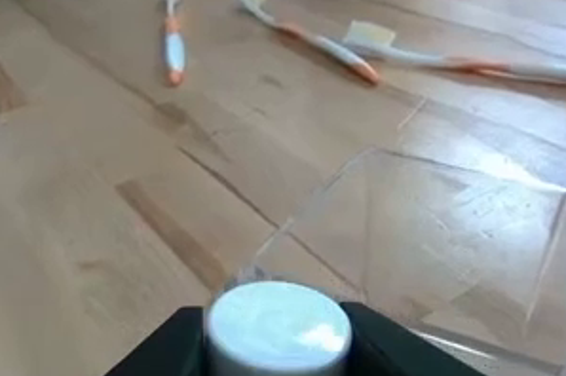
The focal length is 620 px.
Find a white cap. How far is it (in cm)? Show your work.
Position in the image: (278, 325)
Edges: (209, 375), (342, 375)
Size in the image = 342 − 209 = 133 px
True size ≈ 2.0 cm
Depth = focal length × true size ÷ size in the image = 620 × 2.0 ÷ 133 = 9.3 cm
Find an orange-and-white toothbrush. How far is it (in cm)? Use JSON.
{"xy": [371, 38], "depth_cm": 40.1}
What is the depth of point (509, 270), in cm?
24.0
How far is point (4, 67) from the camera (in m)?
0.452
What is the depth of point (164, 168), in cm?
32.3
